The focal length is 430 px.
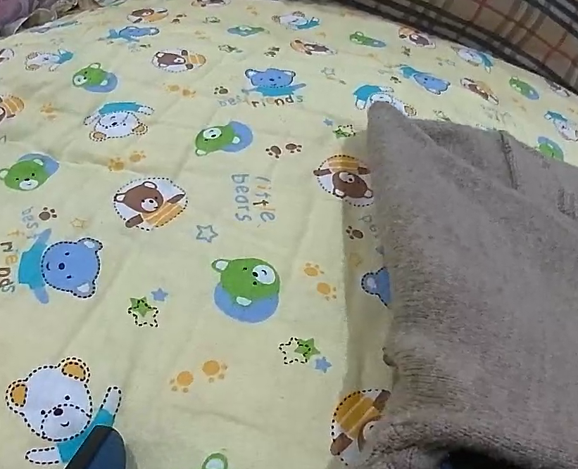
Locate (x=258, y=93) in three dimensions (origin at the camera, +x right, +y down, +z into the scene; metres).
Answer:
(-0.015, -0.075, 0.220)

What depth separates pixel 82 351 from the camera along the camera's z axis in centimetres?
11.3

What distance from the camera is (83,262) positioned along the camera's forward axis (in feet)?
0.445

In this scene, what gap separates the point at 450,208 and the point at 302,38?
0.185 m

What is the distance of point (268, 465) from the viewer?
0.100 m

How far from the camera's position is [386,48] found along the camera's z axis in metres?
0.286

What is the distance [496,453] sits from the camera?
0.267ft

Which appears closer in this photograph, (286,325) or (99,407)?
(99,407)

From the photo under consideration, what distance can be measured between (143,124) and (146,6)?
174 millimetres

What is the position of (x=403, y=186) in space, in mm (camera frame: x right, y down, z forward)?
(40, -18, 151)

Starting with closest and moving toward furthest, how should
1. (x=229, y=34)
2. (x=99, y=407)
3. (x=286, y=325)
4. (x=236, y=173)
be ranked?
(x=99, y=407), (x=286, y=325), (x=236, y=173), (x=229, y=34)

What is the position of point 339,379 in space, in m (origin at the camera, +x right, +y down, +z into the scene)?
(0.015, 0.042, 0.122)

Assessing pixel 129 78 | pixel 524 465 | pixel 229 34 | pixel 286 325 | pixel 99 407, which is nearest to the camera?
pixel 524 465

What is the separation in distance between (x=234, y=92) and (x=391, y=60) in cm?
12.0

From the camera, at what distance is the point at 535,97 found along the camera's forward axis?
289mm

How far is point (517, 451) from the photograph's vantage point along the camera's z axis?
0.081 meters

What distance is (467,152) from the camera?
0.662 ft

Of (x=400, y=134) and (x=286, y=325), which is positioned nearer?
(x=286, y=325)

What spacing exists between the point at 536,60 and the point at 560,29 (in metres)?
0.039

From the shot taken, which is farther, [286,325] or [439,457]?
[286,325]

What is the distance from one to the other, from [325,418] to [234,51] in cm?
21.9

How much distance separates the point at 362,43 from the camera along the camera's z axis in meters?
0.283

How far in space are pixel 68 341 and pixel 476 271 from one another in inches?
4.93
